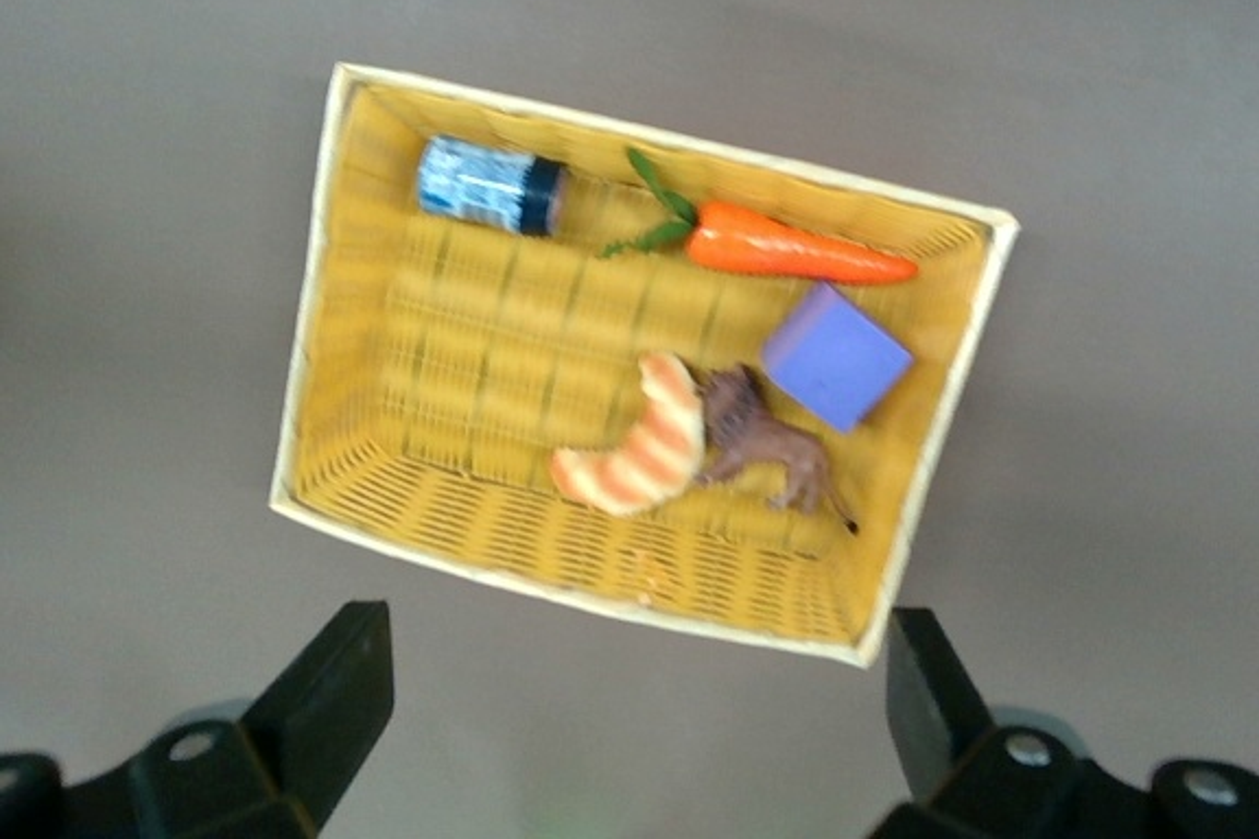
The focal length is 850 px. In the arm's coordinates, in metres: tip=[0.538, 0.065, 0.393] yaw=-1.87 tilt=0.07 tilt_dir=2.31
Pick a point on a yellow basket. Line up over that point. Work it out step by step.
Yellow basket: at (464, 348)
Going straight down, the gripper lands at: (704, 301)
Gap right in the picture ≈ -0.160 m
Gap up in the picture ≈ -0.032 m
Picture right, in the arm's axes = (cos(yaw), sin(yaw)) = (cos(-1.87), sin(-1.87)) = (-0.295, -0.956)
Picture up, in the arm's axes = (-sin(yaw), cos(yaw)) = (0.956, -0.295)
Move = gap right × picture right + gap up × picture up = -0.160 × (-0.295, -0.956) + (-0.032) × (0.956, -0.295) = (0.017, 0.162) m
Goal = tip + move = (0.538, 0.065) + (0.017, 0.162) = (0.555, 0.227) m
Distance to move = √(0.017² + 0.162²) = 0.163 m
Already lined up (within 0.02 m)? 0.163 ≥ 0.02, so no
